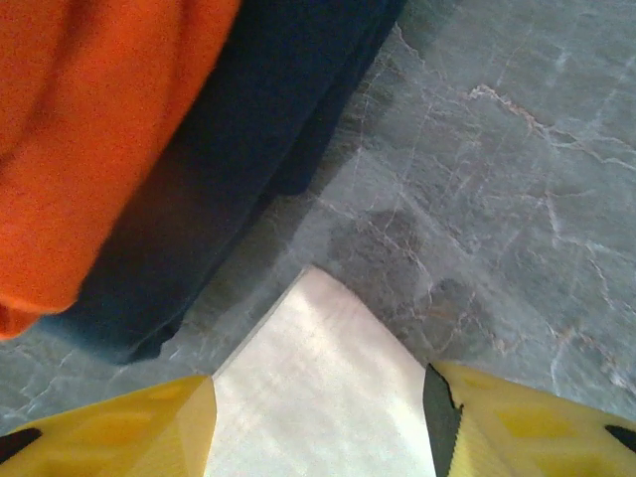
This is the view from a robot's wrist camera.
From the lens, the spot at (41,307) is about 7.1 cm away.
The segment joining the folded orange t-shirt at (89,130) and the spot at (41,307) has a length of 3.4 cm.
Measured from the camera, the spot at (164,222) sits behind the folded orange t-shirt at (89,130) by 2.7 cm.
In camera coordinates, the spot at (206,405) has a depth of 8.8 cm.
In camera coordinates, the spot at (582,85) has a depth of 11.8 cm.
The distance from the camera to the spot at (545,336) is 11.9 cm.
From where the picture was taken, the spot at (552,294) is about 11.9 cm away.
